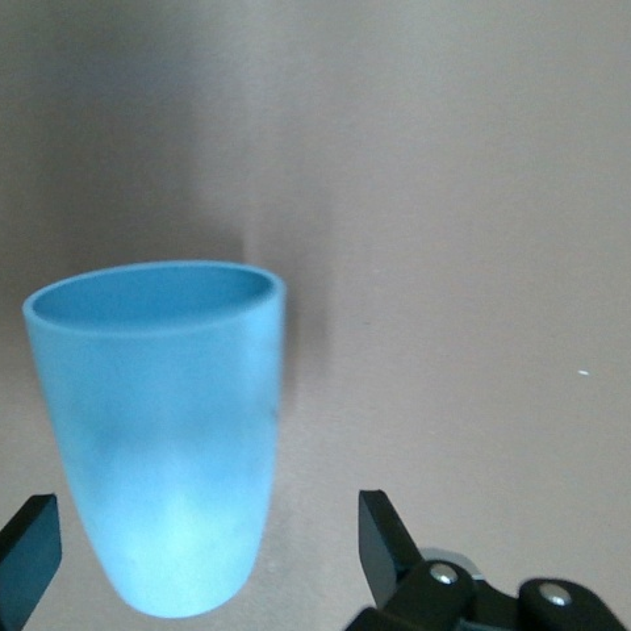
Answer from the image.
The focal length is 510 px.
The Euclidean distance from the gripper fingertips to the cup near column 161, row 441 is 4 cm.
